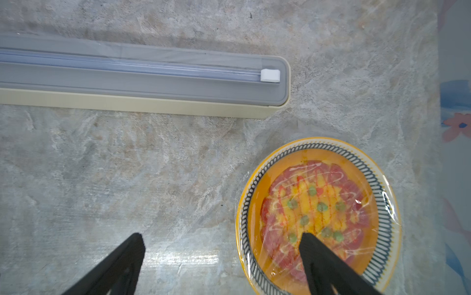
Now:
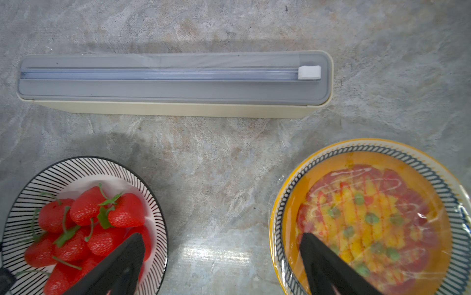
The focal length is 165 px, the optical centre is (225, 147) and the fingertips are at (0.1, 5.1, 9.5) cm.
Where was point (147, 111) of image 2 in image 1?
[104, 106]
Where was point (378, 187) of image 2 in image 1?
[327, 180]
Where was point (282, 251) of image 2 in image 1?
[248, 244]
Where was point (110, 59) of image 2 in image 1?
[59, 43]
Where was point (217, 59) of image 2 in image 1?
[183, 55]
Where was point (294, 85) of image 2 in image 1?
[257, 86]
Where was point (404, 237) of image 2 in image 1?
[346, 221]
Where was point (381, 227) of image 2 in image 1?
[329, 213]
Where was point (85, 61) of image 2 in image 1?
[23, 42]
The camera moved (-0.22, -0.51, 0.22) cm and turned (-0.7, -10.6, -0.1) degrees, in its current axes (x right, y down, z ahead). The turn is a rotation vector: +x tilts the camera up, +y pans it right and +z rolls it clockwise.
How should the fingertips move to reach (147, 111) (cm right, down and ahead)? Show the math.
Match in image 1: (104, 106)
Lens distortion: small
With the camera's turn undone = (104, 106) rotated by (0.7, 10.6, 0.1) degrees = (146, 108)
Shift in y = 108 - 111 = -3 px, too small to triangulate
Depth ≈ 22.2 cm
Right of the camera ≈ -10.5 cm
Down from the camera ≈ -4.5 cm
From the fingertips = (right, down, depth) - fingertips = (-10.5, -4.5, 22.2) - (0.1, 5.1, 9.5) = (-10.6, -9.6, 12.7) cm
If I closed now, would that point be between the fingertips? no
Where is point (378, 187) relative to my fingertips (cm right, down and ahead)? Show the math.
Match in image 1: (327, 180)
Lens distortion: small
With the camera's turn undone = (327, 180) rotated by (0.7, 10.6, 0.1) degrees = (375, 183)
Shift in y = 183 - 187 = -4 px, too small to triangulate
Depth ≈ 19.3 cm
Right of the camera ≈ 18.0 cm
Down from the camera ≈ 4.4 cm
From the fingertips = (right, down, depth) - fingertips = (18.0, 4.4, 19.3) - (0.1, 5.1, 9.5) = (17.9, -0.7, 9.8) cm
If I closed now, would that point be between the fingertips? no
